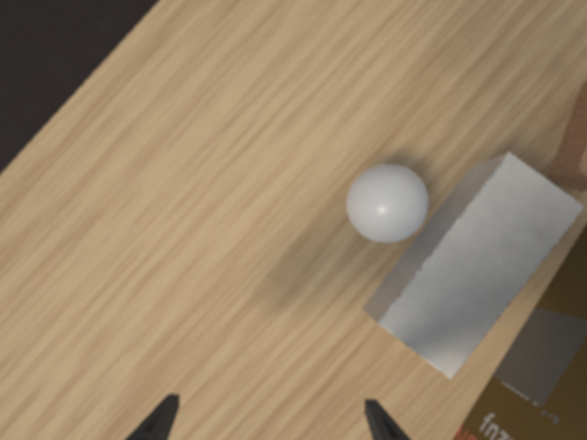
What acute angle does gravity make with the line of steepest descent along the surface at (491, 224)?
90°
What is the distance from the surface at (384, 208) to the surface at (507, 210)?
0.053 metres
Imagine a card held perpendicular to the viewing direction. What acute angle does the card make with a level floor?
3°
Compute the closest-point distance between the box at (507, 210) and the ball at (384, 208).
0.007 metres
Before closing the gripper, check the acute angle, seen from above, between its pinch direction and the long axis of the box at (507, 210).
54°
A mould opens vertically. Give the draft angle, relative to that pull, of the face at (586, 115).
0°
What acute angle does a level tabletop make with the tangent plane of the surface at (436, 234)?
89°
